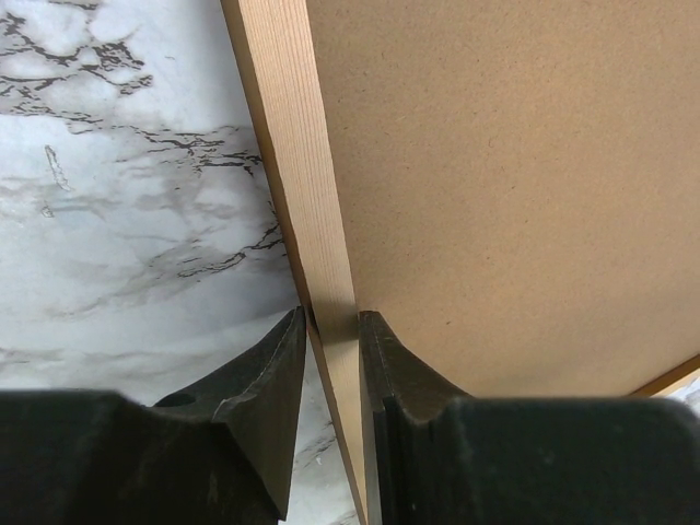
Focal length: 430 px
Input: From the camera, how far is the spot at column 19, row 347? Use inches.
Output: Around 4.9 inches
Input: Farther one, the spot at column 127, row 78 or the spot at column 466, row 269?
Output: The spot at column 466, row 269
Input: I need the actual distance from the spot at column 270, row 163 to the spot at column 466, row 269, not the on-screen one. Use inches.
Output: Around 3.5 inches
Input: How far is the spot at column 337, row 419 from me, looking through this camera? Use inches.
Output: Around 7.2 inches
